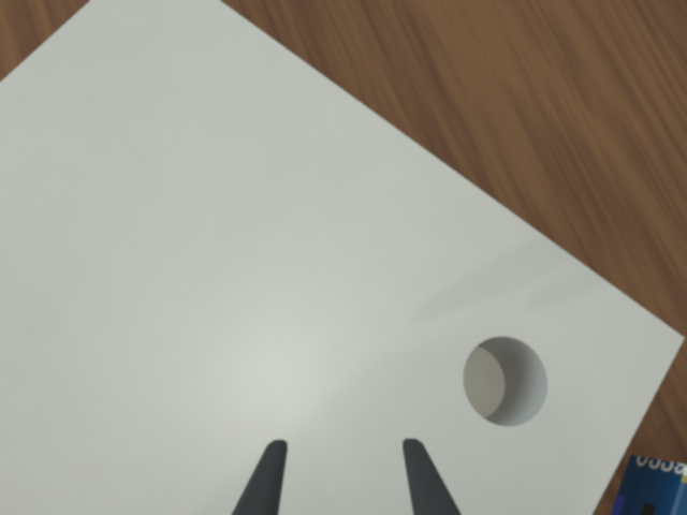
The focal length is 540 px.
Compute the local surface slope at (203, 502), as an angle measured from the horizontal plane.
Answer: 0 degrees.
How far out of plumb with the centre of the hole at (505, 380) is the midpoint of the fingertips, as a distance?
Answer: 5.1 cm.
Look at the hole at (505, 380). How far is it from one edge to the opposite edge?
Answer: 2.5 cm.
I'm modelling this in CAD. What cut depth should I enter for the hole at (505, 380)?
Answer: 3.0 cm.
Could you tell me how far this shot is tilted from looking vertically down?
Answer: 15 degrees.
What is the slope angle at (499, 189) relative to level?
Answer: 0 degrees.
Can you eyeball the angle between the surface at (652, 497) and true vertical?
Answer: 0 degrees.
